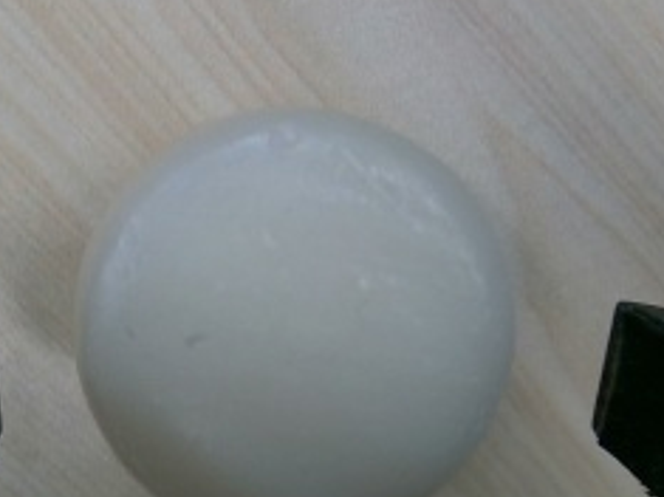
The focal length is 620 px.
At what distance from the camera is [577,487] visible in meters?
0.133

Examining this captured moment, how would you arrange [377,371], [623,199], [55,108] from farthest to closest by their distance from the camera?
[623,199]
[55,108]
[377,371]

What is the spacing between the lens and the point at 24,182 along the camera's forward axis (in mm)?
109

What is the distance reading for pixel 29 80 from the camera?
109mm

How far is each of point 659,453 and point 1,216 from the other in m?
0.112

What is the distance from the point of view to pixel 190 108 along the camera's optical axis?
0.376 feet

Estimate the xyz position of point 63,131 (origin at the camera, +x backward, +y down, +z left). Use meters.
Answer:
(-0.110, -0.022, 0.050)

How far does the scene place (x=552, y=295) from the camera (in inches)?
5.11

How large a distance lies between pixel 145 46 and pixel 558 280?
9.2cm

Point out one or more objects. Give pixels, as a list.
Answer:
- white ball (295, 323)

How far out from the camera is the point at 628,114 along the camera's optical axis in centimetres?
13.0

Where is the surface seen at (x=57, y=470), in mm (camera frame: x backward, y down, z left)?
(-114, 45, 55)

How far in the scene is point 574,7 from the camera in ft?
0.416

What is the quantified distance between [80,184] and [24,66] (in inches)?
0.95

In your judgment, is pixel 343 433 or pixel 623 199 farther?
pixel 623 199

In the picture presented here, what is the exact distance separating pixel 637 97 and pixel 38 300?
123mm

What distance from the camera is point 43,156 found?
11.0cm

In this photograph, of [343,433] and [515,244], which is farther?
[515,244]
